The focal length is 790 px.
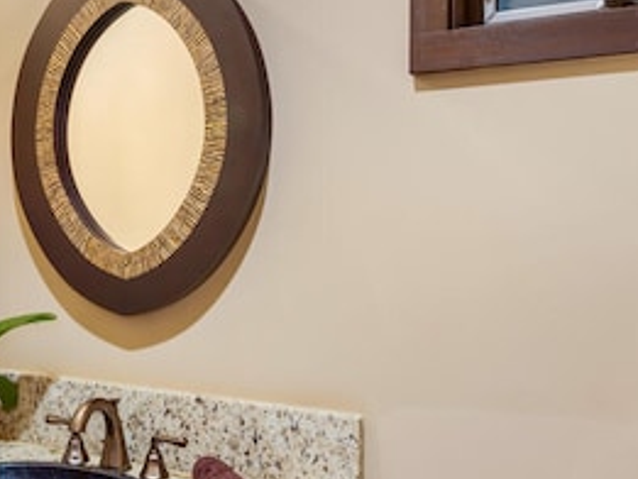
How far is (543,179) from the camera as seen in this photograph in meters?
1.22

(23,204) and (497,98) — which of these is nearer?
(497,98)

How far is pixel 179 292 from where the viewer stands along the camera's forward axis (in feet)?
4.84

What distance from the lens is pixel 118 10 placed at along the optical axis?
1558 millimetres

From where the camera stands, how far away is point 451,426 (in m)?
1.28

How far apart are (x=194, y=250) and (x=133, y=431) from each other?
1.26ft

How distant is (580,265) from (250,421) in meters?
0.62

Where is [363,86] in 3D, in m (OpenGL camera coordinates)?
(0.07, 0.26, -1.35)

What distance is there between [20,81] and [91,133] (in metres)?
0.21

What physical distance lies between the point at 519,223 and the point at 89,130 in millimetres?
896

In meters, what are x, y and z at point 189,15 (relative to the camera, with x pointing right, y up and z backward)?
(-0.25, 0.42, -1.46)

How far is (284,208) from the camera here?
141cm

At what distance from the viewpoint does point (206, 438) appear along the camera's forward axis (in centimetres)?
146

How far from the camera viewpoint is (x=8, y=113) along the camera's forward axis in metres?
1.68

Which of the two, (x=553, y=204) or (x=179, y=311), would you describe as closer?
(x=553, y=204)

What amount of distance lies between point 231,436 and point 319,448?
0.18 metres

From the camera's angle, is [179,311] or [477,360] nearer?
[477,360]

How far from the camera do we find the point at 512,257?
4.08 feet

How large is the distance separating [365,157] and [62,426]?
84cm

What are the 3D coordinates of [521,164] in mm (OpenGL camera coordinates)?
(305, 115, -1238)

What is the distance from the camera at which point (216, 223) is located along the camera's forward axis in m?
1.43
